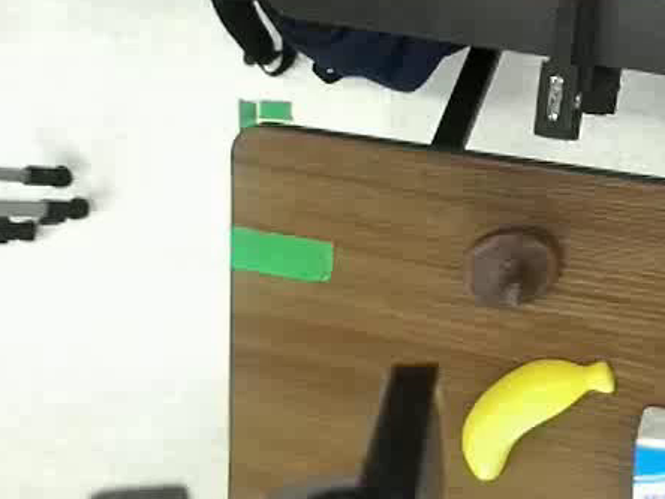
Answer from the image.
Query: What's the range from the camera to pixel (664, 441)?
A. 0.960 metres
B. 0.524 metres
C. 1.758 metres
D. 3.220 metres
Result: B
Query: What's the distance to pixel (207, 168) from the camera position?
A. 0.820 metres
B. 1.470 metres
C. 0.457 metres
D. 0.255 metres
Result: B
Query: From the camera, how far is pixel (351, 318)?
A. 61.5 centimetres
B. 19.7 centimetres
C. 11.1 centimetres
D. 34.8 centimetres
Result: A
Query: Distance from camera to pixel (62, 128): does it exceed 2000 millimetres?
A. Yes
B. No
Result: B
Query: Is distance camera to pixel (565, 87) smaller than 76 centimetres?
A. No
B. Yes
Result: B
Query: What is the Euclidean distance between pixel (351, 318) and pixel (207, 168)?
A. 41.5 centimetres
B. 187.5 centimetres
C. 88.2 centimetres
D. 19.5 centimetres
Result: C
